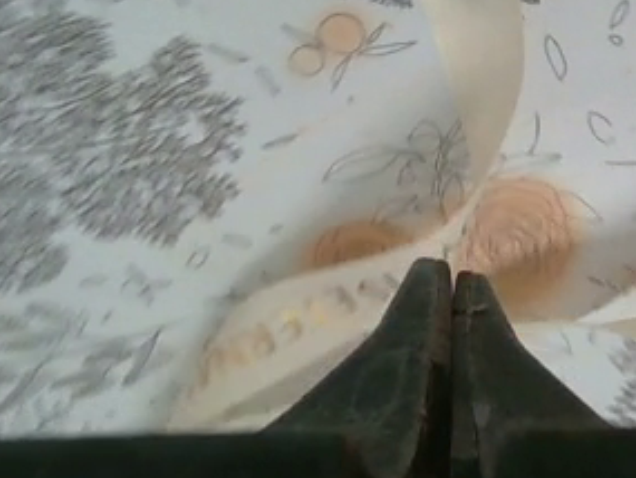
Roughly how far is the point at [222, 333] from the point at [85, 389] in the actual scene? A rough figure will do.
Looks like 0.04 m.

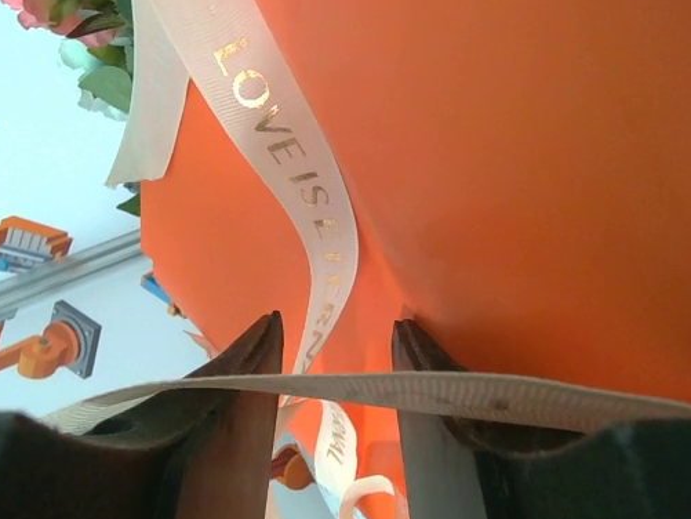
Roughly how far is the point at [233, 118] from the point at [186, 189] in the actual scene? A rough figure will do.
Looks like 0.07 m.

